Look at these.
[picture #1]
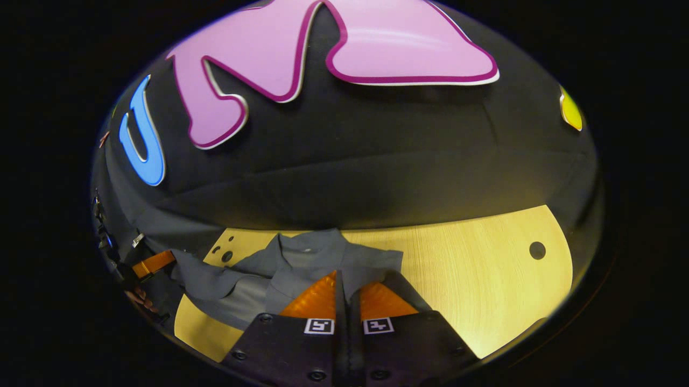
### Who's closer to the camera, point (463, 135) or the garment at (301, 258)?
point (463, 135)

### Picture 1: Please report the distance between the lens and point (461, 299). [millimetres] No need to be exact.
204 mm

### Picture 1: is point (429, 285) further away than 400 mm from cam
no

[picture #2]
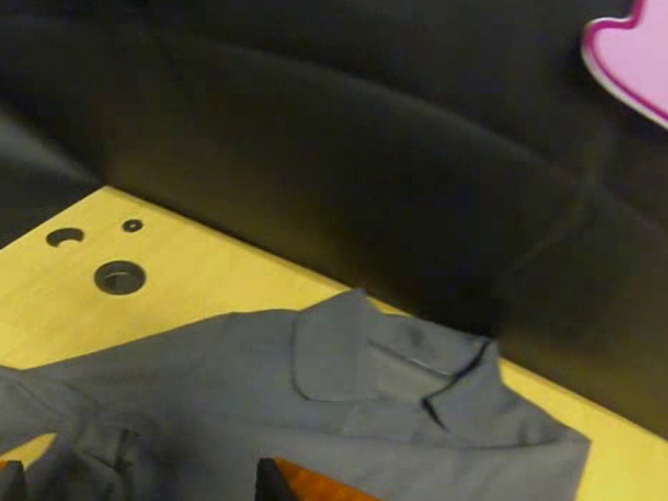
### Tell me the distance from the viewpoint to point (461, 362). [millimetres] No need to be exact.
454 mm

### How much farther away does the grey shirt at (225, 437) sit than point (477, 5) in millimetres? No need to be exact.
83 mm

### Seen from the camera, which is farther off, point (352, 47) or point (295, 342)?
point (295, 342)

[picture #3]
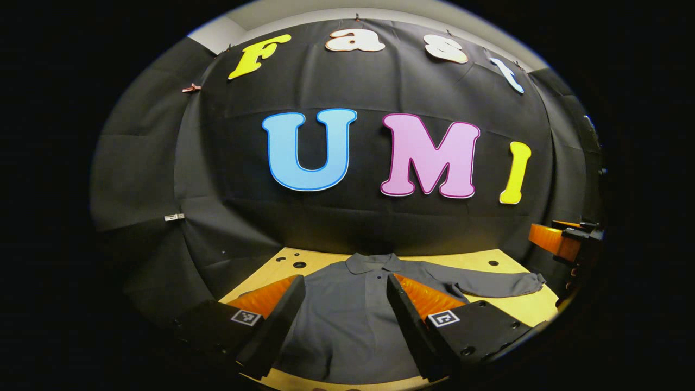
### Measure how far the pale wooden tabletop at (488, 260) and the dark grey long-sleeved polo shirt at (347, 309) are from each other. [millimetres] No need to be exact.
639 mm

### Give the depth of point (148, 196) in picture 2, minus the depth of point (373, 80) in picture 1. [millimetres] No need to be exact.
386 mm

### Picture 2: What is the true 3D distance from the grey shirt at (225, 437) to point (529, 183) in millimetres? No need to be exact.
305 mm

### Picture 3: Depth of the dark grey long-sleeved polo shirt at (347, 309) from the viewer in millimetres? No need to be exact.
367 mm

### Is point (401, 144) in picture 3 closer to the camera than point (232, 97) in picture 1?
no

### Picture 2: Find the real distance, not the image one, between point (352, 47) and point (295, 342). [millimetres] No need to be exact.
281 mm

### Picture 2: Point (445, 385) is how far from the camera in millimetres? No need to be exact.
429 mm

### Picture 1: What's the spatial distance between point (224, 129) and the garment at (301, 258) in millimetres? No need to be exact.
342 mm

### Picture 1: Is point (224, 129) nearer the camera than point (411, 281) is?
yes

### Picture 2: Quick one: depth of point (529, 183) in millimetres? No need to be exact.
314 mm

